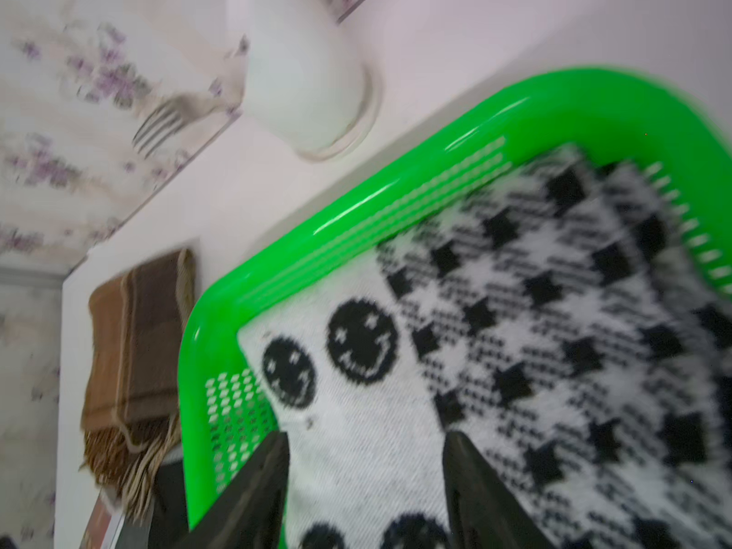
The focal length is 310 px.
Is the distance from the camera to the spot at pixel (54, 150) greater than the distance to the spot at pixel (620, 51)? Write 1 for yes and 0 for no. 1
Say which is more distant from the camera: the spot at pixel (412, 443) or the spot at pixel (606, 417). spot at pixel (412, 443)
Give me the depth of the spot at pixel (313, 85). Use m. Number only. 0.260
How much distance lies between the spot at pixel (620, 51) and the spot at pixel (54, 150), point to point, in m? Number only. 0.700
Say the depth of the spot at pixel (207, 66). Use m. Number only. 0.423
